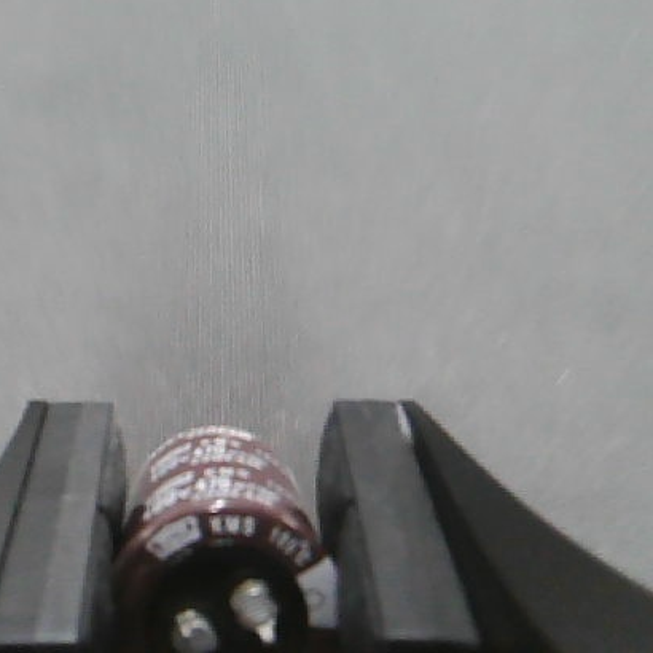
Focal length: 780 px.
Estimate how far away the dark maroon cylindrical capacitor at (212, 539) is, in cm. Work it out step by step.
Physical size ≈ 2.3 cm
Edge pixels: (125, 539), (317, 539)
Size in the image = 317 - 125 = 192 px
Distance from the camera = focal length * physical size / size in the image = 780 * 2.3 / 192 = 9.3 cm
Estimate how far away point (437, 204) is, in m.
0.377
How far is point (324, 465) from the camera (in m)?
0.104
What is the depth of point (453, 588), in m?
0.078
